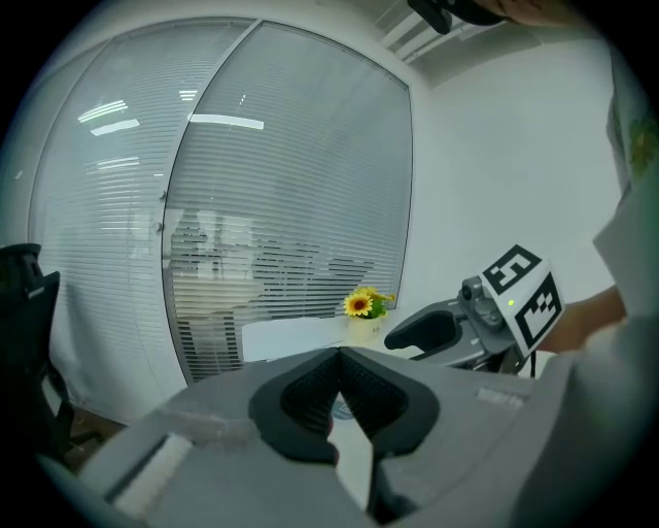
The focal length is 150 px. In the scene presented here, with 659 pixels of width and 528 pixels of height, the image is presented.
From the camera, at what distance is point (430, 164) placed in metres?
0.67

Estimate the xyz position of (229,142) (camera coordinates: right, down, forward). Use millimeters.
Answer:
(-349, -413, 390)

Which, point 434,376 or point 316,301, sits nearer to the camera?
point 434,376

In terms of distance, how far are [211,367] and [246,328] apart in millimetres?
286

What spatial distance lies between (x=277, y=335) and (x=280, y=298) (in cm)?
14.5

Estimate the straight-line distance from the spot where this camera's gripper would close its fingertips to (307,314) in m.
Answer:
0.53

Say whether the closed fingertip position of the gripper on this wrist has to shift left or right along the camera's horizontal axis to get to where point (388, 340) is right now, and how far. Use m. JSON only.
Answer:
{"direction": "right", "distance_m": 0.068}

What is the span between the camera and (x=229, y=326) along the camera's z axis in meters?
0.48

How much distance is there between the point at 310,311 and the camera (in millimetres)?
612

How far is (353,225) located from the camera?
0.65 meters

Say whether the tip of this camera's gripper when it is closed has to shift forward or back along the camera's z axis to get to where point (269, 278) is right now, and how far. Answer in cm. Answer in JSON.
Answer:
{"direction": "forward", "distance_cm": 41.8}

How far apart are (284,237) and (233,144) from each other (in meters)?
0.38

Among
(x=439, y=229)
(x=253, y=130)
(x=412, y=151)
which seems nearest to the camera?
(x=253, y=130)

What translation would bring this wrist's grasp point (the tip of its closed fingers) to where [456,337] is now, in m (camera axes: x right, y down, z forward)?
(0.119, 0.022, 0.015)

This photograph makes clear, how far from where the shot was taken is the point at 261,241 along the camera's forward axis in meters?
0.50

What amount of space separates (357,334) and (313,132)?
786 mm

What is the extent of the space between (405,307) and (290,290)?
24.07 inches

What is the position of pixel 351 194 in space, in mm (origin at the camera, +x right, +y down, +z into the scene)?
(85, -298, 625)

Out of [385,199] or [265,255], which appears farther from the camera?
[385,199]

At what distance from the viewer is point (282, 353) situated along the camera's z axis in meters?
0.37

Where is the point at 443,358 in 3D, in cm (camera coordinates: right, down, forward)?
(10.3, 8.7, 11.2)

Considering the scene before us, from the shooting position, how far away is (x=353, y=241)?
66.0cm

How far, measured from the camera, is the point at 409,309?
0.77m

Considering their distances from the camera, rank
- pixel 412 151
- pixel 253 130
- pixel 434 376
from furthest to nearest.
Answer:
pixel 412 151, pixel 253 130, pixel 434 376

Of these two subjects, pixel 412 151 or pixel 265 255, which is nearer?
pixel 265 255

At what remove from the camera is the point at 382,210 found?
0.71 meters

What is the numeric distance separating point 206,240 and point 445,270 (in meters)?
0.96
